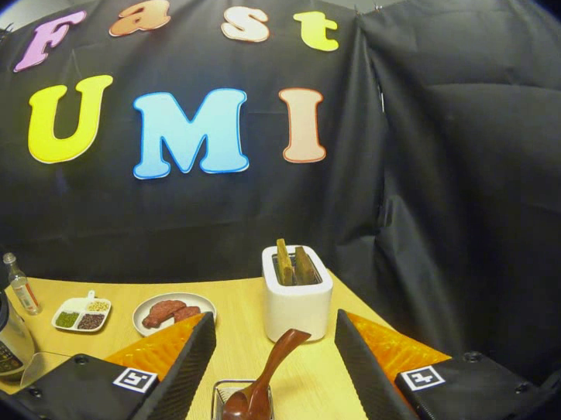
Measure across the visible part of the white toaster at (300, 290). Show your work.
True size ~ 11.7 cm
Opposite edges: (265, 290), (332, 290)
Size in pixels = 332 - 265 = 67 px
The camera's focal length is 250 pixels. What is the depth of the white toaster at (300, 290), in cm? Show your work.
Depth = focal length * true size / size in pixels = 250 * 11.7 / 67 = 43.7 cm
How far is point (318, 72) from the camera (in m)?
0.803
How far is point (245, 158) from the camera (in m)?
0.756
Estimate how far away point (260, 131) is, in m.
0.761
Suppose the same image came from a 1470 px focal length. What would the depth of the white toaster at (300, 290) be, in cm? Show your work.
Depth = focal length * true size / size in pixels = 1470 * 11.7 / 67 = 256.7 cm
